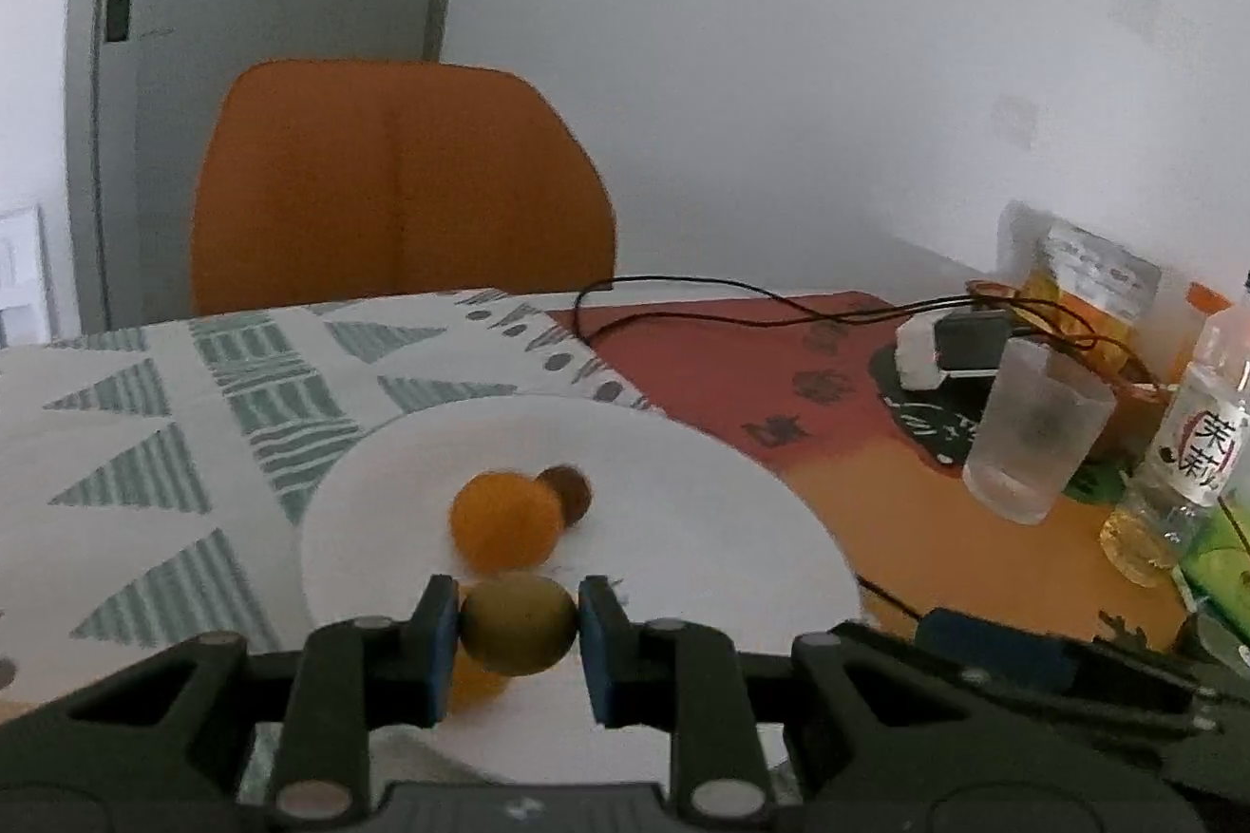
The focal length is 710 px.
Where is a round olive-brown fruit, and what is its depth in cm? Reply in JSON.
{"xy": [516, 620], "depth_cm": 13.3}
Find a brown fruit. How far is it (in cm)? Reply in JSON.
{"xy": [558, 479], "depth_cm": 29.6}
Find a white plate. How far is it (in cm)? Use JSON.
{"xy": [695, 530], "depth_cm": 29.9}
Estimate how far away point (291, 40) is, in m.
1.36
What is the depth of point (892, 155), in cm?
71.2
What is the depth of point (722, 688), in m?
0.08
